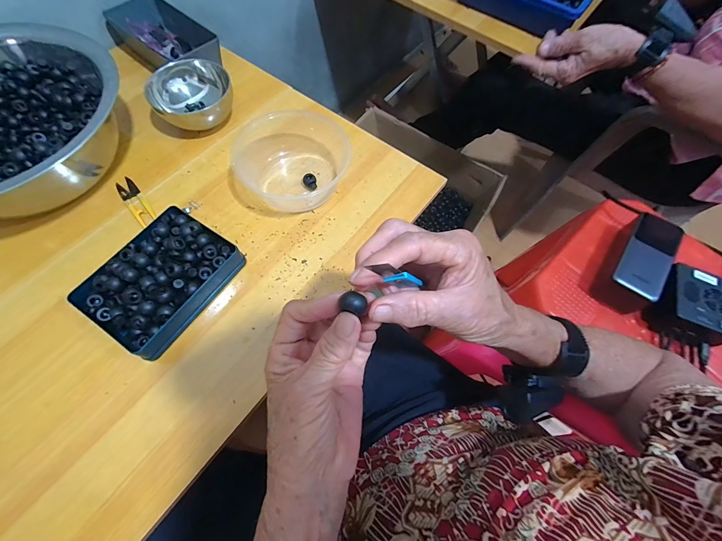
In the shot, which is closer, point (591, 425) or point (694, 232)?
point (591, 425)

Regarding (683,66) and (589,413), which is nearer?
(589,413)

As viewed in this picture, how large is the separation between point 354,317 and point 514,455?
0.615ft

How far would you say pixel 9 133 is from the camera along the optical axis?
0.414m

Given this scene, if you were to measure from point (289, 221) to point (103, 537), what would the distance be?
34.9cm

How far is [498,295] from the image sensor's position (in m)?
0.220

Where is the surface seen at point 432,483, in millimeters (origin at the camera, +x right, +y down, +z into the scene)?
(62, 186, 278)

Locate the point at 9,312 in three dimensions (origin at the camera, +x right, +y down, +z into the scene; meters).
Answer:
(-0.391, 0.046, 0.355)

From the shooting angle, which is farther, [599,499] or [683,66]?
[683,66]

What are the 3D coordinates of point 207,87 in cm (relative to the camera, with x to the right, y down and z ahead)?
(-21.9, -26.2, 45.8)

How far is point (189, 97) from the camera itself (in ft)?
1.500

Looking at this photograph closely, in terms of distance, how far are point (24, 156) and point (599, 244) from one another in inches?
28.42

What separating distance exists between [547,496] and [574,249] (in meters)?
0.347

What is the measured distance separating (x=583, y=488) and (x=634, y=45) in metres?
0.593

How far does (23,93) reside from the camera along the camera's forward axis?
1.374 ft

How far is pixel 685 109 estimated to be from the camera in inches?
19.02

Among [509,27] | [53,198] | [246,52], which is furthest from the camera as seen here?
[246,52]

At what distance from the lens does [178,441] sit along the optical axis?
0.309 m

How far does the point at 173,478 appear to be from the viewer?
0.298m

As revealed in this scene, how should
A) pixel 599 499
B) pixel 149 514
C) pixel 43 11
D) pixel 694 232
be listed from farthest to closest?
pixel 694 232
pixel 43 11
pixel 149 514
pixel 599 499

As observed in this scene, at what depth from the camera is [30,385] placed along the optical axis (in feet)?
1.069

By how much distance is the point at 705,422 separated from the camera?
0.739 feet

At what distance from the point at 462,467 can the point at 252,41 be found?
2.972 feet
